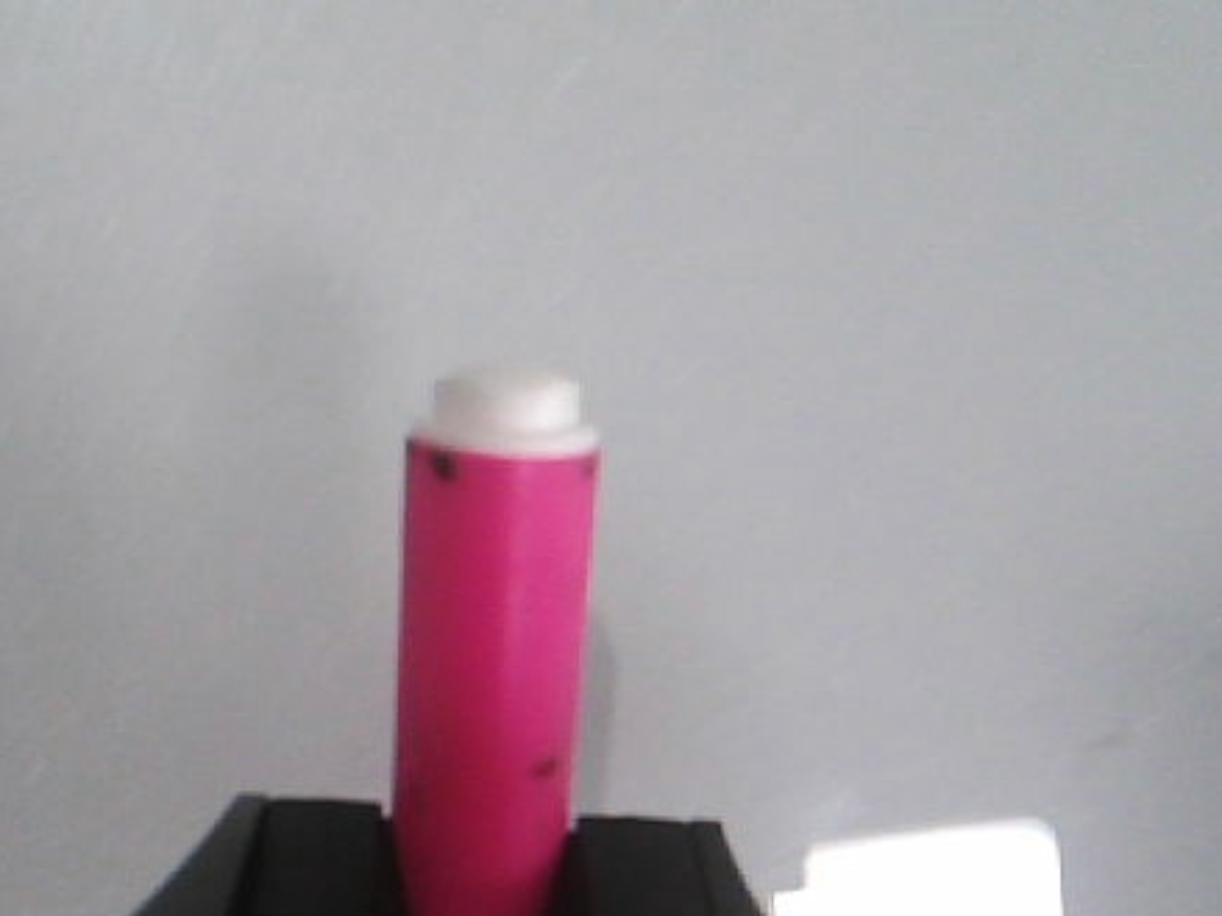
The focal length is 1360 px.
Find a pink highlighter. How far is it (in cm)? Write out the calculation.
Position in the image: (496, 755)
Opposite edges: (399, 853), (557, 859)
Span in the image = sqrt((557 - 399)**2 + (859 - 853)**2) = 158 px
True span ~ 1.2 cm
Distance = focal length * true span / span in the image = 1360 * 1.2 / 158 = 10.3 cm
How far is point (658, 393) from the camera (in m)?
0.159
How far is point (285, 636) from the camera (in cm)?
15.8
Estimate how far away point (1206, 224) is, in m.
0.162
